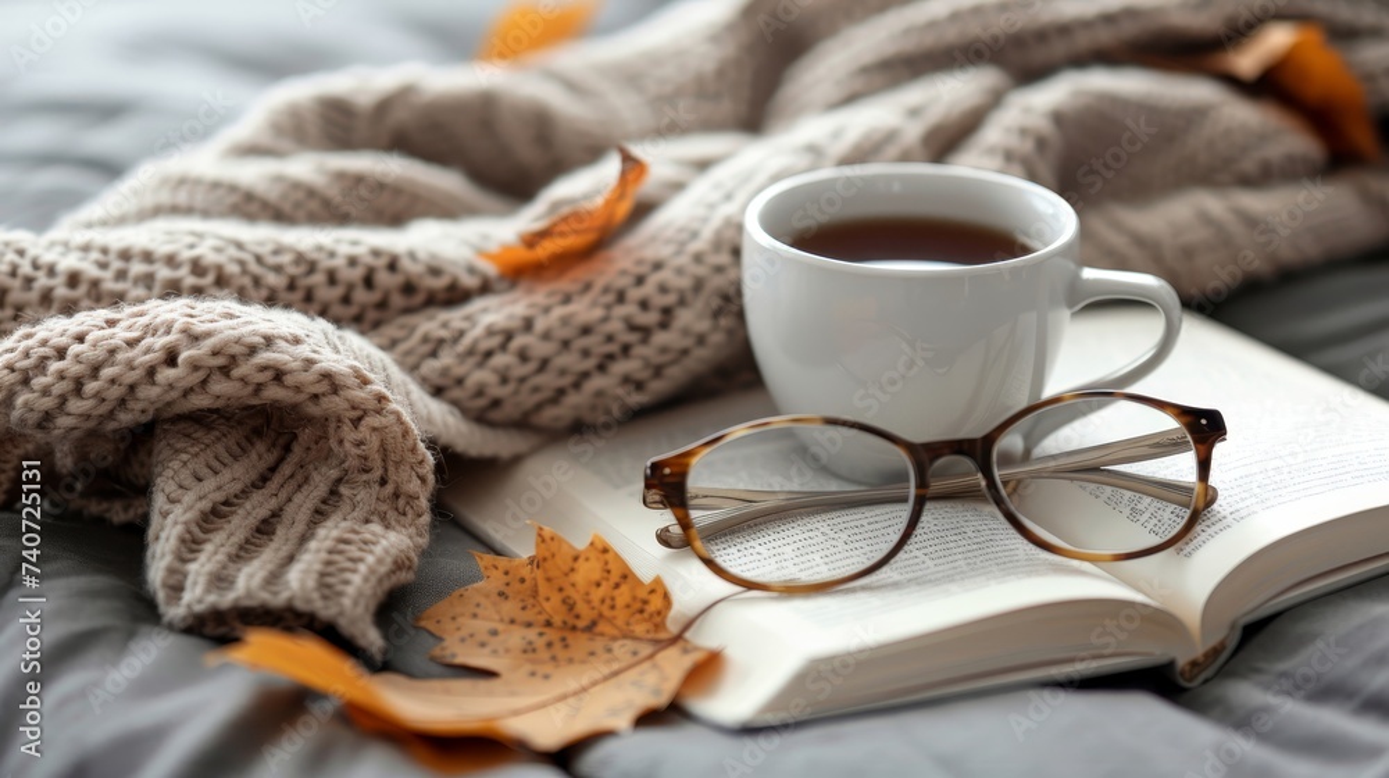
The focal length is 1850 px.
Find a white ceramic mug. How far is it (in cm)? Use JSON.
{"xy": [925, 309], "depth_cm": 45.1}
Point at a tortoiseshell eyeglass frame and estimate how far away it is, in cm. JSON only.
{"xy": [921, 461], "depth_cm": 45.7}
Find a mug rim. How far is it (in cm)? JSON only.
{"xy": [904, 171], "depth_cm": 50.4}
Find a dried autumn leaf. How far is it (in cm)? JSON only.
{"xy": [532, 653], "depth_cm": 42.8}
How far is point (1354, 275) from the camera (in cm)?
59.3
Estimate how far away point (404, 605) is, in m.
0.447
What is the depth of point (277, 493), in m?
0.447
